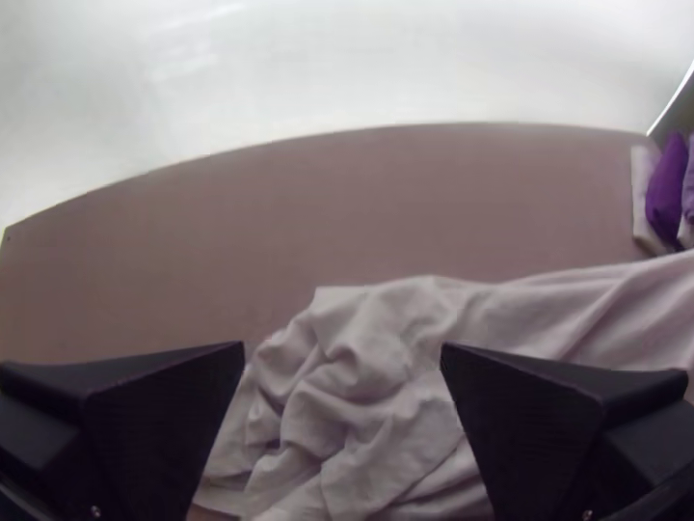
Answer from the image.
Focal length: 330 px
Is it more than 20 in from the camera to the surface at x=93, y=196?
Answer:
no
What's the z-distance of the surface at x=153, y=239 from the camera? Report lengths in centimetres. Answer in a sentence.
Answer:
Relative to the camera, the surface at x=153, y=239 sits at a depth of 29.8 cm.
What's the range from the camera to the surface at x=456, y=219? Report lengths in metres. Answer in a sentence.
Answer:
The surface at x=456, y=219 has a depth from the camera of 0.320 m.
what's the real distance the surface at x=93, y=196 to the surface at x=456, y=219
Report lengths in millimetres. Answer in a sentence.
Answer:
The real-world distance between the surface at x=93, y=196 and the surface at x=456, y=219 is approximately 429 mm.
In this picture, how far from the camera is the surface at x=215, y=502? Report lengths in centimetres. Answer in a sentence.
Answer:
The distance between the lens and the surface at x=215, y=502 is 19.6 cm.
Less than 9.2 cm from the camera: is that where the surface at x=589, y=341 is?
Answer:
no
